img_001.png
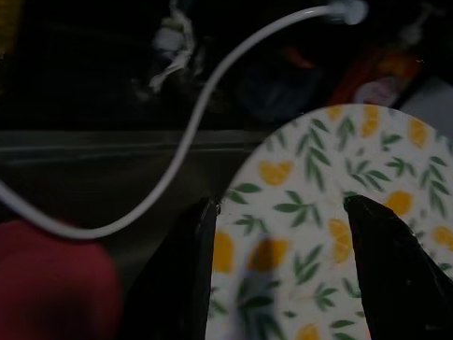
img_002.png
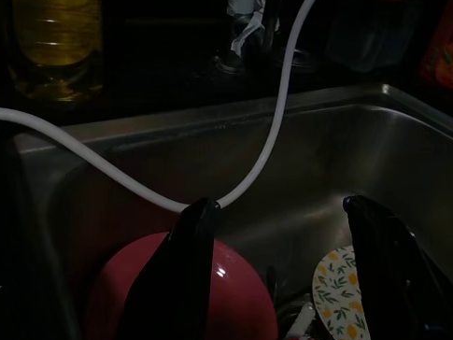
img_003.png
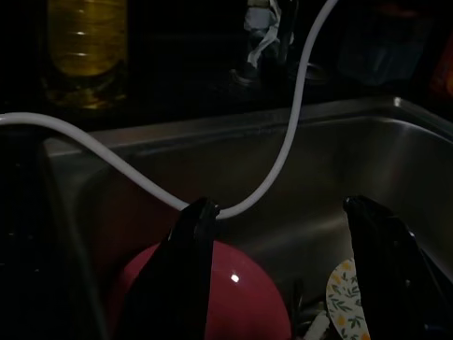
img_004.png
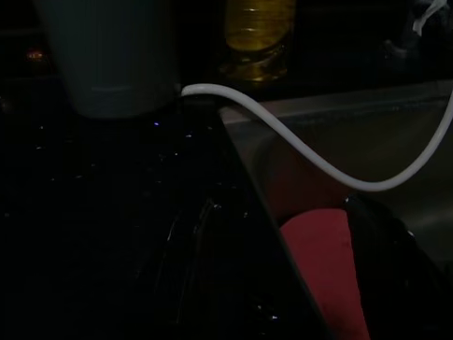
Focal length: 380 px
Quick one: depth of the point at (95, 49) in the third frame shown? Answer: approximately 37.2 cm
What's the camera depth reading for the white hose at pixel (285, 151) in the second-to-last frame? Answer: approximately 46.8 cm
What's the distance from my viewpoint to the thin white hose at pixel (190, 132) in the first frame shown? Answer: approximately 47.5 cm
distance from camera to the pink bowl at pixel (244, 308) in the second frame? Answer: approximately 45.4 cm
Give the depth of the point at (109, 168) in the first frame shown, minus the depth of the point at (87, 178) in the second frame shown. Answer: 9.2 cm
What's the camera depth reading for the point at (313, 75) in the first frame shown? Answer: approximately 62.2 cm
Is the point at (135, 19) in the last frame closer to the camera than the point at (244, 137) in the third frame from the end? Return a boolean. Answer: true
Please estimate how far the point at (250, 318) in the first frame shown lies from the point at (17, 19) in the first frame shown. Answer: approximately 32.2 cm
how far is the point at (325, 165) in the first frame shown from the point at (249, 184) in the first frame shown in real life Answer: approximately 4.0 cm
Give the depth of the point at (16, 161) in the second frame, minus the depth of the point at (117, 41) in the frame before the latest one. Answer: -6.2 cm
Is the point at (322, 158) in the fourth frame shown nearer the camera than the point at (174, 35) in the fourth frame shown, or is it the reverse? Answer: the point at (174, 35) in the fourth frame shown
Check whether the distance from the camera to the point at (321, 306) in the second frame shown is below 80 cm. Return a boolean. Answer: true
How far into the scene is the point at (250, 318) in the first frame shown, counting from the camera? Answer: approximately 13.6 cm
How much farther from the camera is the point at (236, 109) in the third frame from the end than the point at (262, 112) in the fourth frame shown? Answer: 6.7 cm
